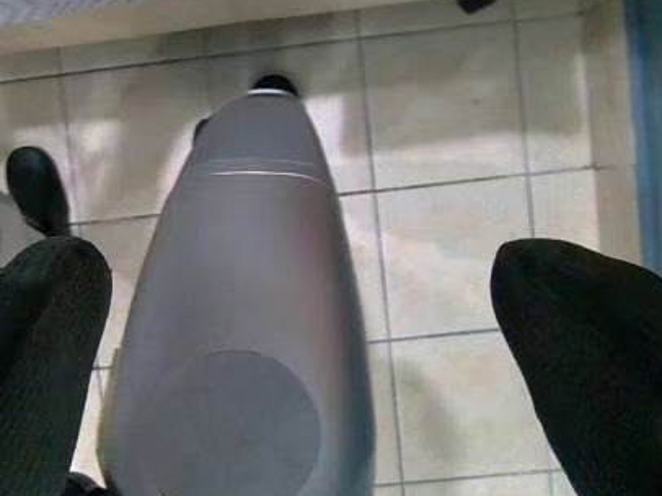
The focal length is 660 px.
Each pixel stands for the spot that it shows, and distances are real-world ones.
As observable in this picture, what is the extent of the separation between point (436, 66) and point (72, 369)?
675mm

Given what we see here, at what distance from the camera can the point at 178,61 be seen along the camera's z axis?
27.07 inches

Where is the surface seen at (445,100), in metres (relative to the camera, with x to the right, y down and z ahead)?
(0.122, -0.159, 0.717)

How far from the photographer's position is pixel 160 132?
701mm

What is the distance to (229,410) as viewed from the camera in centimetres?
17.4

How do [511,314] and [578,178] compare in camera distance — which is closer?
[511,314]

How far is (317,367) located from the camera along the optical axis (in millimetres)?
186

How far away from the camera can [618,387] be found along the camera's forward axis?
0.075 metres

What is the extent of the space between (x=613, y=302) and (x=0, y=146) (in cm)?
74.5

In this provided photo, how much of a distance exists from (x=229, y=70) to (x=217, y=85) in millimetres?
20

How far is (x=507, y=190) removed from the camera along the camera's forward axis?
0.739 m

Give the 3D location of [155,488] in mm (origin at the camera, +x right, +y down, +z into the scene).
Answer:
(-46, 63, 170)

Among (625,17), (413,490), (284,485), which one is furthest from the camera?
(413,490)

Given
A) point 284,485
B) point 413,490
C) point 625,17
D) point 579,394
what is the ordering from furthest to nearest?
point 413,490 > point 625,17 > point 284,485 > point 579,394

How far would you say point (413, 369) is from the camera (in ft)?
2.521

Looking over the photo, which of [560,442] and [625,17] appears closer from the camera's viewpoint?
[560,442]

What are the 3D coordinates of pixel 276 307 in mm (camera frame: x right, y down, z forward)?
(-17, 18, 197)

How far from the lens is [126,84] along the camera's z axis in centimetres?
68.9

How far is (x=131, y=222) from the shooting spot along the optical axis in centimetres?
71.4

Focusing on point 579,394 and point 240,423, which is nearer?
point 579,394

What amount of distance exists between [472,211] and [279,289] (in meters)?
0.567

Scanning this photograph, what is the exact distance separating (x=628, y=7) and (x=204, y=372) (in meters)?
0.635

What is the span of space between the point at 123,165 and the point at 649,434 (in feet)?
2.279
